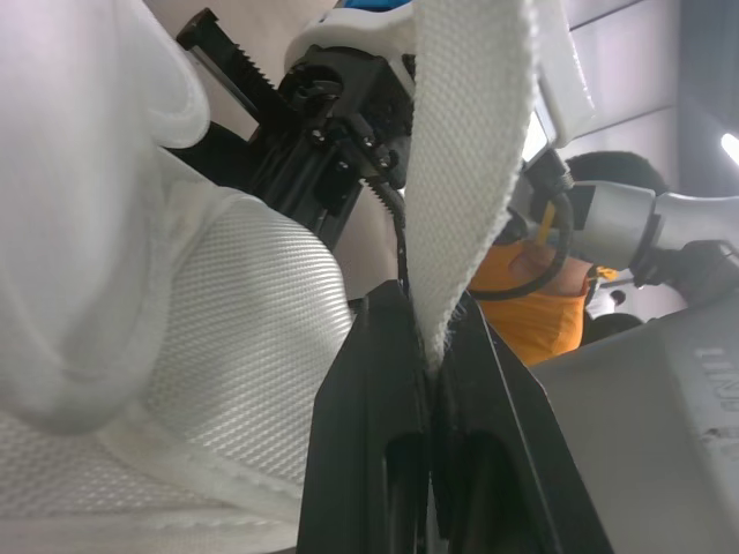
Estimate the distance from the camera to the strap at x=469, y=162.
(a) 35 millimetres
(b) 61 millimetres
(c) 107 millimetres
Answer: (b) 61 millimetres
closer to camera: the point at x=323, y=252 or the point at x=211, y=508?
(a) the point at x=211, y=508
(b) the point at x=323, y=252
Answer: (a) the point at x=211, y=508
Depth of the point at x=407, y=50 from the viewer?
(a) 314 millimetres
(b) 679 millimetres
(c) 67 millimetres
(d) 145 millimetres
Answer: (d) 145 millimetres
How far does the strap at x=469, y=162 sit from the point at x=323, y=252?
(a) 80 millimetres
(b) 160 millimetres
(c) 40 millimetres
Answer: (a) 80 millimetres
Tell me how far it is between the point at x=641, y=253 and the point at x=276, y=336.
(a) 136 millimetres
(b) 317 millimetres
(c) 89 millimetres
(d) 207 millimetres
Answer: (b) 317 millimetres
Compare the depth of the point at x=641, y=253 and the point at x=276, y=336. Which is farther?
(a) the point at x=276, y=336
(b) the point at x=641, y=253
Answer: (b) the point at x=641, y=253
If I'm looking through this camera, how far away is the point at x=486, y=214?
(a) 60 millimetres
(b) 29 millimetres
Answer: (a) 60 millimetres
